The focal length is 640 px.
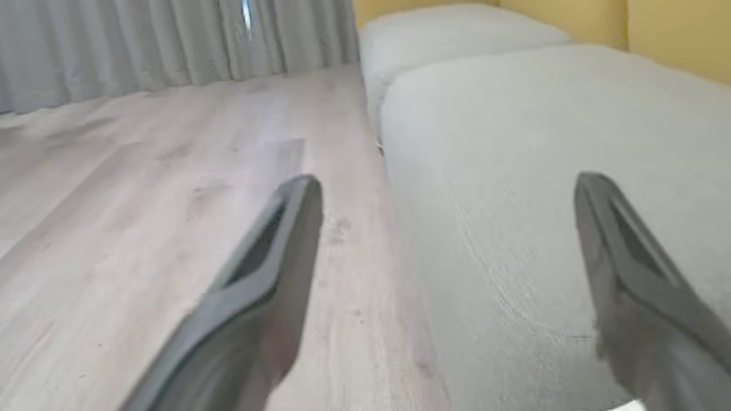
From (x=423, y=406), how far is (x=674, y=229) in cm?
51.4

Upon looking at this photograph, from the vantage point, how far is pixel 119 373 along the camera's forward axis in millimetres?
1145

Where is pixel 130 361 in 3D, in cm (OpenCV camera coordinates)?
(-39.7, 26.5, 117.7)

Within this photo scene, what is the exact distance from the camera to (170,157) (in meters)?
2.278

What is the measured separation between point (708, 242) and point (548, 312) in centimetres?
15.7

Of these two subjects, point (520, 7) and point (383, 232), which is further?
point (520, 7)

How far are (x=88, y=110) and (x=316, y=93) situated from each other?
118.3 centimetres

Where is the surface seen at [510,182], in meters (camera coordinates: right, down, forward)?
(0.165, -0.026, 0.716)

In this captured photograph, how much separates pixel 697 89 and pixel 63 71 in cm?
330.4

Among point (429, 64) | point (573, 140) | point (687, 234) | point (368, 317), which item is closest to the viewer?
point (687, 234)

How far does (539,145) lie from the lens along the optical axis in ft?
2.606

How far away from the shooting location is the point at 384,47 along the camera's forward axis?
186.5cm

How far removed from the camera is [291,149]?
2163 millimetres

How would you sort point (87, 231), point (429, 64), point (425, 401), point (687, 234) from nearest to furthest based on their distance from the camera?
point (687, 234) → point (425, 401) → point (429, 64) → point (87, 231)

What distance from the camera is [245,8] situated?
133.54 inches

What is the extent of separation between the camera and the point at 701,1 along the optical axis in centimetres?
112.2

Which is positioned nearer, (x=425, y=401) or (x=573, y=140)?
(x=573, y=140)

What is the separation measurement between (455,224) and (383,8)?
206.2 cm

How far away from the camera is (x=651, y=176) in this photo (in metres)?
0.647

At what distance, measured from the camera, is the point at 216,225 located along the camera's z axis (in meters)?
1.665

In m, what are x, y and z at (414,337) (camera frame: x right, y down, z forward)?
(0.085, 0.219, 1.095)

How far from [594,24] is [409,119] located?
772 mm

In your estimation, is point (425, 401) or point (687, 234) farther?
point (425, 401)
